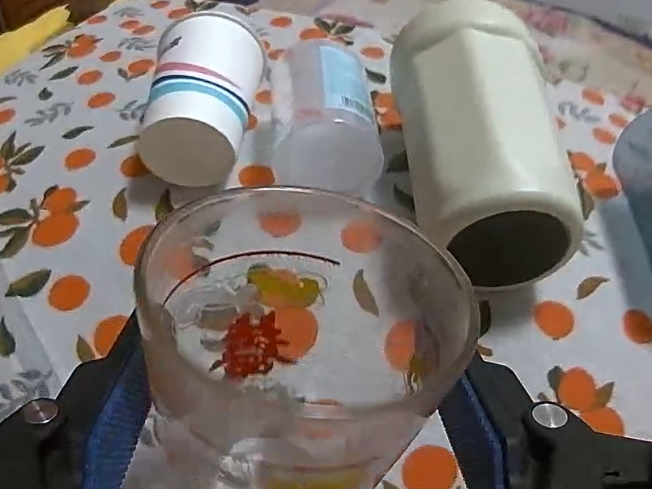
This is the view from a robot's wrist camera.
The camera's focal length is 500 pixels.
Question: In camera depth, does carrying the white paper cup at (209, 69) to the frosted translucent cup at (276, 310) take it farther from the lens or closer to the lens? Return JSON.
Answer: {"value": "closer"}

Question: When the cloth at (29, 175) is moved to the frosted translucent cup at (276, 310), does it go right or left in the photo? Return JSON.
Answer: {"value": "right"}

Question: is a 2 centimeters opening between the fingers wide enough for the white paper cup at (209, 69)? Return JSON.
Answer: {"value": false}

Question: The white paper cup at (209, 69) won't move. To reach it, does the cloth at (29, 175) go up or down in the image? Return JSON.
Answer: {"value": "up"}

